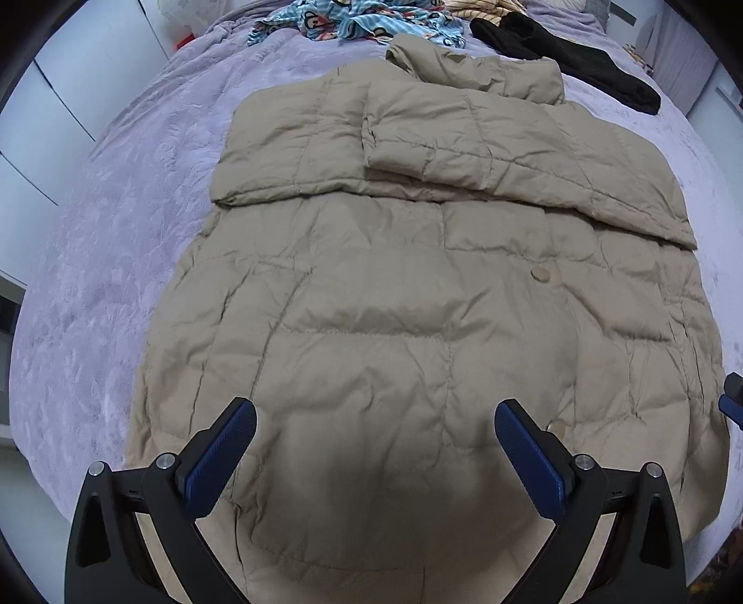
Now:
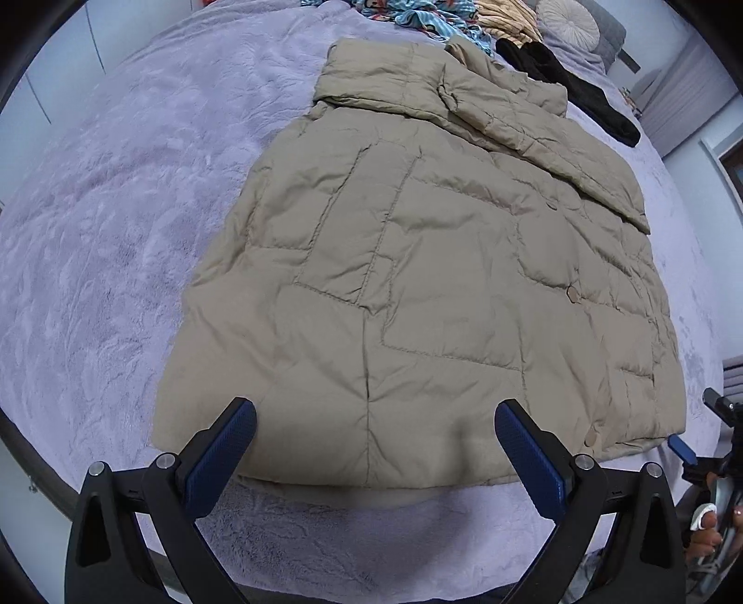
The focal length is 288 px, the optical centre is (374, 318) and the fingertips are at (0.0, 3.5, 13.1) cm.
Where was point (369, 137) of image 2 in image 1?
[248, 260]
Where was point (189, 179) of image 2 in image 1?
[125, 328]
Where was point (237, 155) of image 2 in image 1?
[154, 295]
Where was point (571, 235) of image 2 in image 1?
[567, 327]
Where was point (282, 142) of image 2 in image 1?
[165, 296]
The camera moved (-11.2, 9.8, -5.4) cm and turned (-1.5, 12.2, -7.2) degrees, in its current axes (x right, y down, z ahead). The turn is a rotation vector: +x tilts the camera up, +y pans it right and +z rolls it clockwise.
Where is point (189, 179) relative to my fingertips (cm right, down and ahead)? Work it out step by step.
In image 1: (125, 328)
Lens distortion: too large to triangulate
Estimated depth ~ 20.1 cm
Right of the camera ~ -16.9 cm
Down from the camera ~ -12.7 cm
From the fingertips = (right, down, depth) - fingertips = (-16.9, -12.7, 20.1) - (0.0, 3.5, 13.1) = (-16.9, -16.2, 7.0) cm
Between the fingers? no
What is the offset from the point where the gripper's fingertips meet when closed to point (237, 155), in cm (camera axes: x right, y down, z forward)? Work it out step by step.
In image 1: (154, 295)
Lens distortion: too large to triangulate
Estimated depth ~ 21.8 cm
Right of the camera ~ -13.0 cm
Down from the camera ~ -15.4 cm
From the fingertips = (right, down, depth) - fingertips = (-13.0, -15.4, 21.8) - (0.0, 3.5, 13.1) = (-13.0, -18.9, 8.7) cm
Between the fingers? no
